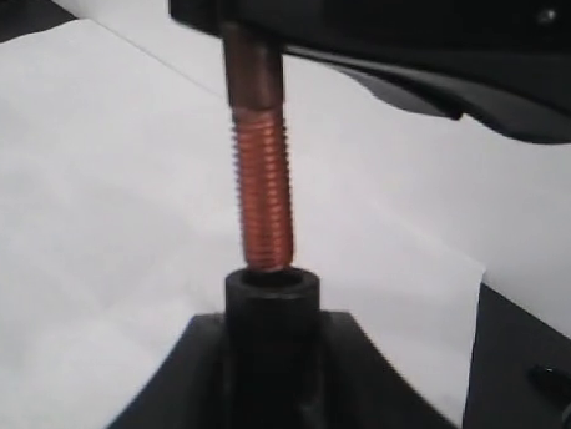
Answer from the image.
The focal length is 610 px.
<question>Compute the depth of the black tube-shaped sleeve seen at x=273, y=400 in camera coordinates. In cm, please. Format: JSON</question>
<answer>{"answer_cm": 10.7}</answer>
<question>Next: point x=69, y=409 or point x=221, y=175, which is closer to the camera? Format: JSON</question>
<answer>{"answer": "point x=69, y=409"}</answer>
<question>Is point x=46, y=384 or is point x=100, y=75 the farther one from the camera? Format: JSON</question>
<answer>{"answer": "point x=100, y=75"}</answer>
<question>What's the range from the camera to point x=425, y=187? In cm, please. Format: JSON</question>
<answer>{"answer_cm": 70.2}</answer>
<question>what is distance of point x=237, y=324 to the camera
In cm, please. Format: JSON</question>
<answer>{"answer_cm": 10.8}</answer>
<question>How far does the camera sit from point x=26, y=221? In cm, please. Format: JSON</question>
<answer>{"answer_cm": 49.0}</answer>
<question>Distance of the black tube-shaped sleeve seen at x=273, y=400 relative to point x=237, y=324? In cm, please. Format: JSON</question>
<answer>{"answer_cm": 1.4}</answer>
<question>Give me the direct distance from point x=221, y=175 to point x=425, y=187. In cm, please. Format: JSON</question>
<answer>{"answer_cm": 23.3}</answer>
